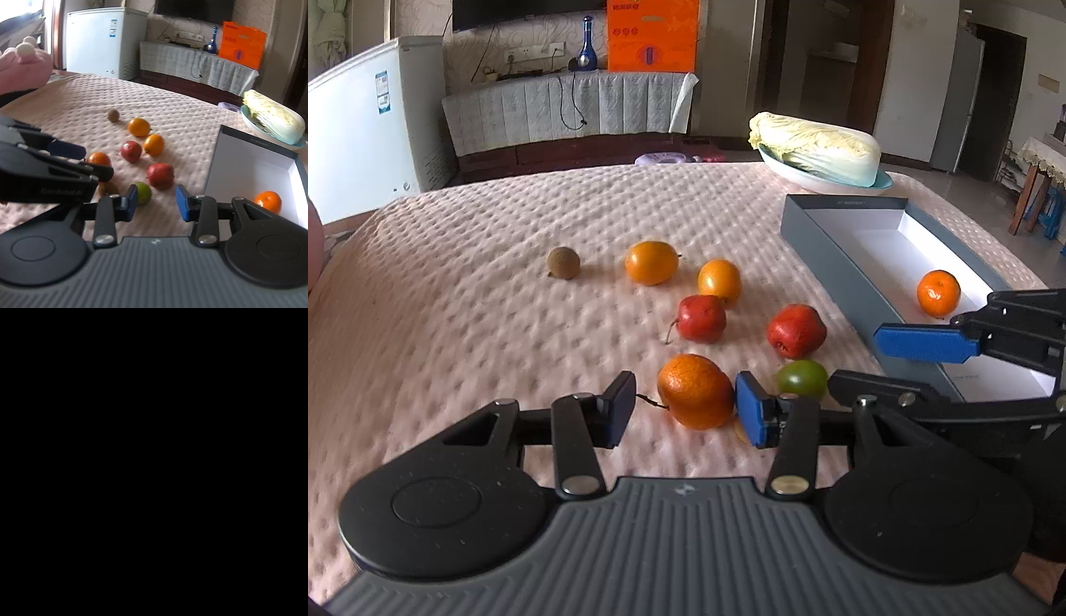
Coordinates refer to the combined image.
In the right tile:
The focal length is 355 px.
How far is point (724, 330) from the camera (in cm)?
21.5
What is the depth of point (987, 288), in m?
0.25
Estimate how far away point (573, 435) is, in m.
0.08
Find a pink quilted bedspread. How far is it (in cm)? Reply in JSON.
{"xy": [474, 265], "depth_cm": 26.7}
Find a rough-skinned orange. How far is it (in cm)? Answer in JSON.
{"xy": [695, 392], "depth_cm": 14.4}
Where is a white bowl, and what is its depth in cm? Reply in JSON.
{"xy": [801, 178], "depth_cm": 40.1}
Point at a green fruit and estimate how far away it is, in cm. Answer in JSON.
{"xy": [802, 380], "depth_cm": 17.8}
